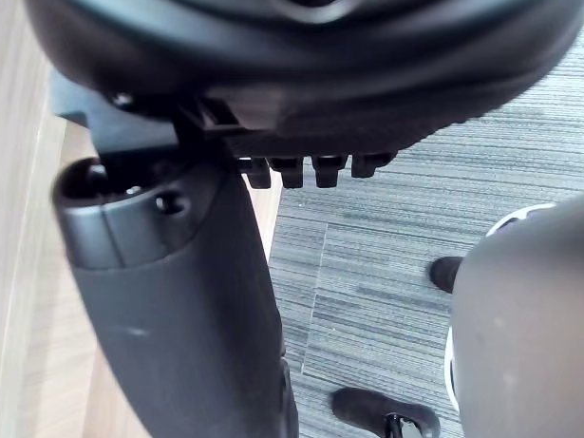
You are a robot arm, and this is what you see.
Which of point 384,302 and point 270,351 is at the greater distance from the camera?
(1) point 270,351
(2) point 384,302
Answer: (2) point 384,302
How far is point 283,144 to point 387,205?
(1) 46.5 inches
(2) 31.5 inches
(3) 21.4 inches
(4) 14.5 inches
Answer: (3) 21.4 inches
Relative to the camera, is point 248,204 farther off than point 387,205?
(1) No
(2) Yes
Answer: (1) No
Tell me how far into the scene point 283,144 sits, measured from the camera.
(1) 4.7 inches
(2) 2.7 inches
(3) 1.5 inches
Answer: (2) 2.7 inches
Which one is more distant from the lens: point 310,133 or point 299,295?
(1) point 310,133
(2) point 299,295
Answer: (2) point 299,295
